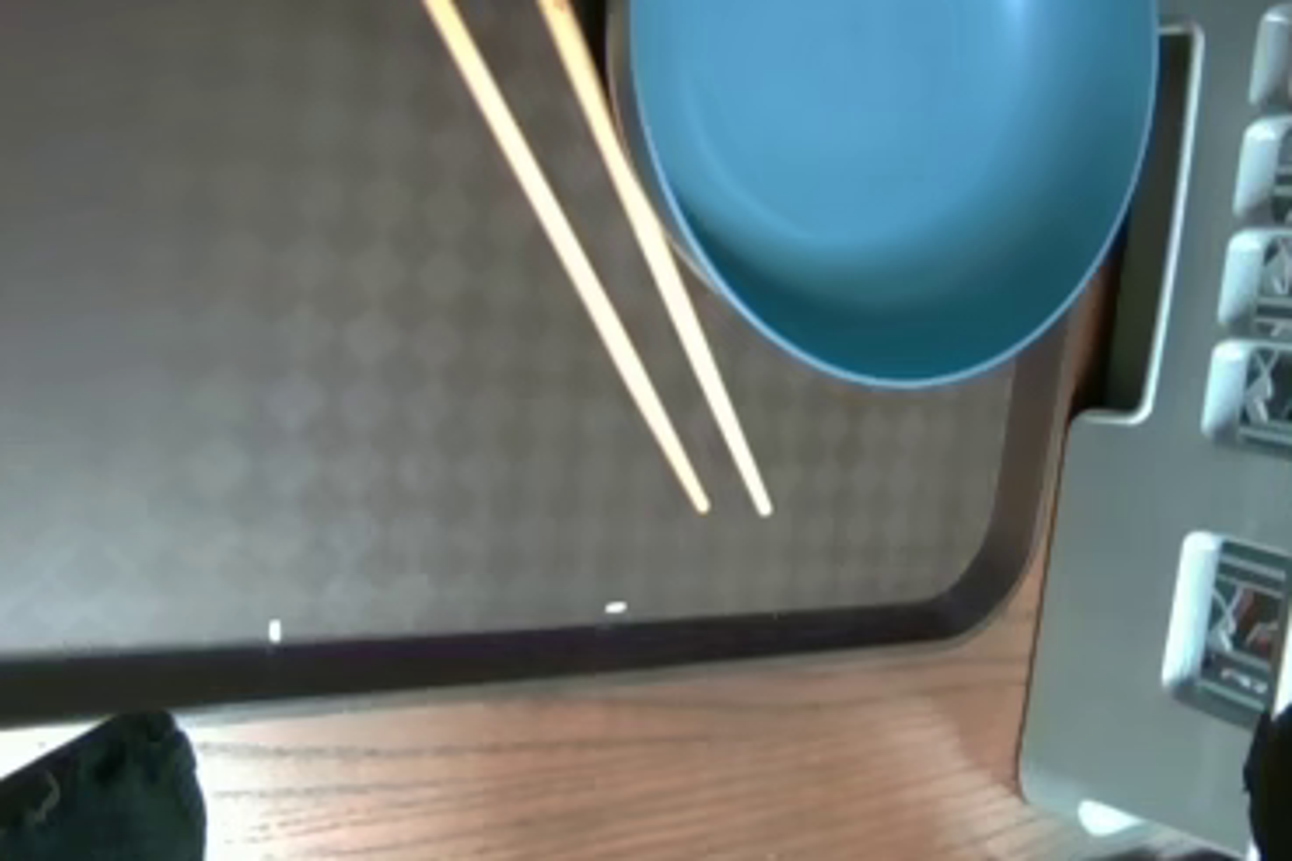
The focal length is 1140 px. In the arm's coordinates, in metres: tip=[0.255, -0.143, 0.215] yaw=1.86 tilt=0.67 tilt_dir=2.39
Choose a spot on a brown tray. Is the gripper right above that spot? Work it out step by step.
Brown tray: pixel (103, 376)
Going straight down, the gripper lands at: (198, 398)
Error right in the image ≈ -0.021 m
Error up in the image ≈ 0.007 m
Image right, in the arm's axes = (cos(yaw), sin(yaw)) = (cos(1.86), sin(1.86)) = (-0.285, 0.958)
Image up, in the arm's axes = (-sin(yaw), cos(yaw)) = (-0.958, -0.285)
Move = error right × image right + error up × image up = -0.021 × (-0.285, 0.958) + 0.007 × (-0.958, -0.285) = (-0.001, -0.022) m
Goal = tip + move = (0.255, -0.143) + (-0.001, -0.022) = (0.254, -0.165) m
Length of the move = √((-0.001)² + (-0.022)²) = 0.022 m
Lined up (within 0.02 m)? 0.022 ≥ 0.02, so no
